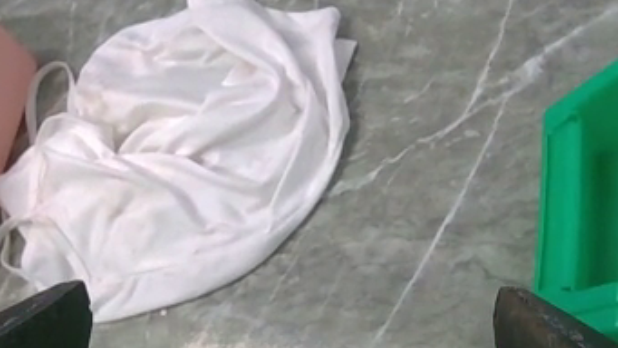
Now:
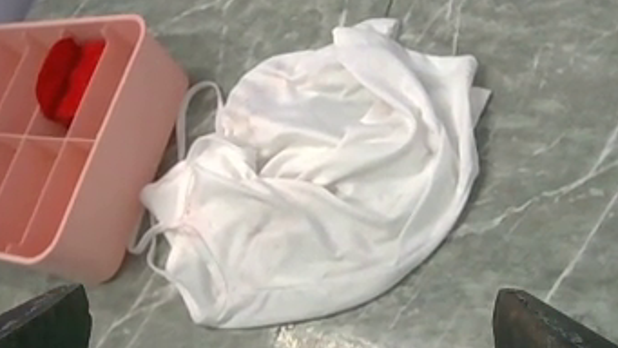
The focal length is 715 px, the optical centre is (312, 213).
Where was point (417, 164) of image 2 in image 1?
[285, 123]
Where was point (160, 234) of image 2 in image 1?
[13, 230]
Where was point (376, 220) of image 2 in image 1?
[245, 186]
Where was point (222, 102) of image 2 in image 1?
[73, 82]
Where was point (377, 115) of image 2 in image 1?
[239, 76]
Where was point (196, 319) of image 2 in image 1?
hidden
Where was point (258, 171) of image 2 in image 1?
[116, 149]
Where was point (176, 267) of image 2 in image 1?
[33, 263]
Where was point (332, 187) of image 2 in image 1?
[197, 157]
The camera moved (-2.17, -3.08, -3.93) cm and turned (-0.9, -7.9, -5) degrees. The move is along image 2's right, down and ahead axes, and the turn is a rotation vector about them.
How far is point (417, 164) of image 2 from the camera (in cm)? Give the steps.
Match in image 1: (285, 123)
Lens distortion: small
With the camera's turn undone = (285, 123) rotated by (0.9, 7.9, 5) degrees = (392, 113)
Disparity in y = 113 − 164 = -51 px
Pixels from centre = 113 − 213 = -100 px
Depth = (focal length × move down − pixels from centre × move ahead) / disparity = (715 × (-3.08) − (-100) × (-3.93)) / (-51) = (-2202.2 − 393) / (-51) = -2595.2 / (-51) = 50.9 cm
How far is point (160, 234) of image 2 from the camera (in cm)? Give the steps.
Match in image 1: (13, 230)
Lens distortion: small
With the camera's turn undone = (13, 230) rotated by (0.9, 7.9, 5) degrees = (123, 197)
Disparity in x = 123 − 160 = -37 px
Pixels from centre = 123 − 312 = -189 px
Depth = (focal length × move right − pixels from centre × move ahead) / disparity = (715 × (-2.17) − (-189) × (-3.93)) / (-37) = (-1551.55 − 742.77) / (-37) = -2294.32 / (-37) = 62.0 cm
